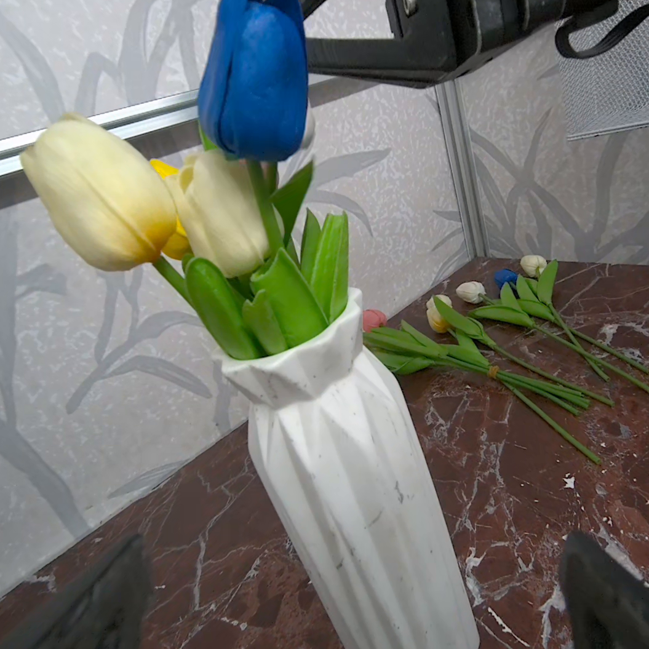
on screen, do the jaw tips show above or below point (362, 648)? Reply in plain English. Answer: The jaw tips appear above point (362, 648) in the image.
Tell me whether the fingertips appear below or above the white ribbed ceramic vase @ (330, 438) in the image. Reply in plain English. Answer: The fingertips appear below the white ribbed ceramic vase @ (330, 438) in the image.
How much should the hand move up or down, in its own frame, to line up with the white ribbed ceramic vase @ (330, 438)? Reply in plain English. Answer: The up/down offset of the white ribbed ceramic vase @ (330, 438) from the tool axis, in the gripper's own frame, is 3.3cm down.
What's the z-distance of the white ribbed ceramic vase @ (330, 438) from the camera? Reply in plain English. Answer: Estimated at 17.5cm.
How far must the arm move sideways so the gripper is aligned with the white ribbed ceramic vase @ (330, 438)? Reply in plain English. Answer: Roughly 0.9cm left for the white ribbed ceramic vase @ (330, 438).
